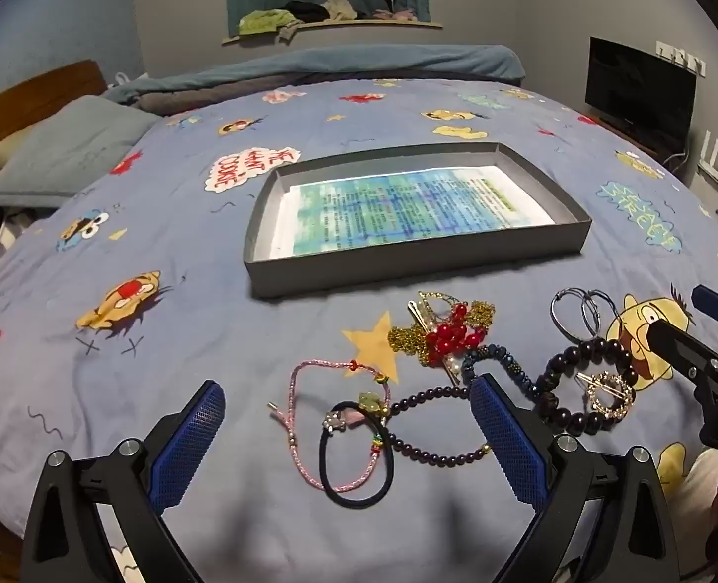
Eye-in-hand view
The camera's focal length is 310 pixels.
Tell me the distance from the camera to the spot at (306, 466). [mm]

~151mm.

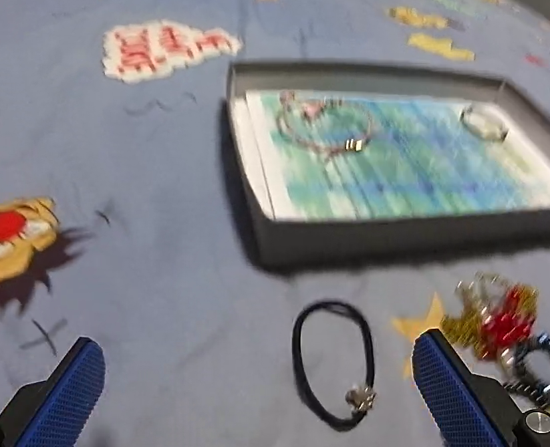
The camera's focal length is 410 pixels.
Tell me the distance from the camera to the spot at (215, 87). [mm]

~347mm.

